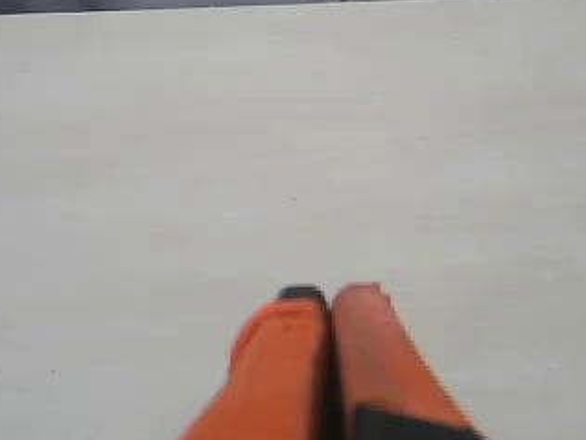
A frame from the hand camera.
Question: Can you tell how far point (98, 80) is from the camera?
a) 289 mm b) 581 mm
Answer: b)

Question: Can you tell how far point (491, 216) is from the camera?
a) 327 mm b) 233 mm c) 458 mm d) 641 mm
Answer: c)

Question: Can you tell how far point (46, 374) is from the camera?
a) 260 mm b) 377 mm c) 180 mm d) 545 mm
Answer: b)

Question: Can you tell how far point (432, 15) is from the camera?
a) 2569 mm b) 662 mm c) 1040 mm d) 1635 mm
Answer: b)

